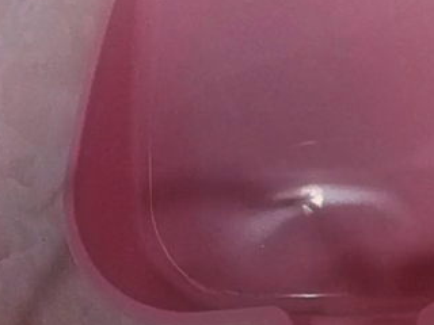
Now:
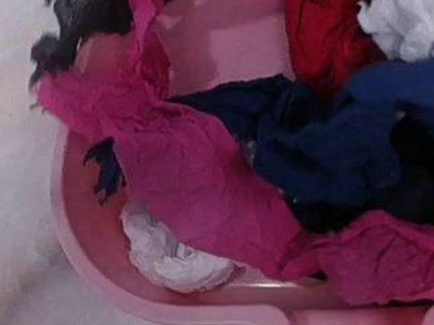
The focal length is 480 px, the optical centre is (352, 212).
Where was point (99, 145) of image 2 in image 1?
moved
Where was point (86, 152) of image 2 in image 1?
moved
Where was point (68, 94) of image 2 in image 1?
moved
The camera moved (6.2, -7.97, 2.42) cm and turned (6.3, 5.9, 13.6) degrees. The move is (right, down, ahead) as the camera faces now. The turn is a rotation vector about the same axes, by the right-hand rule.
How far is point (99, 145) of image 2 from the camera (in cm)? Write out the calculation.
Match in image 1: it moved, so can't triangulate
Depth: about 9.6 cm
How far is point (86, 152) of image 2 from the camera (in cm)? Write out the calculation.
Match in image 1: it moved, so can't triangulate
Depth: about 9.7 cm
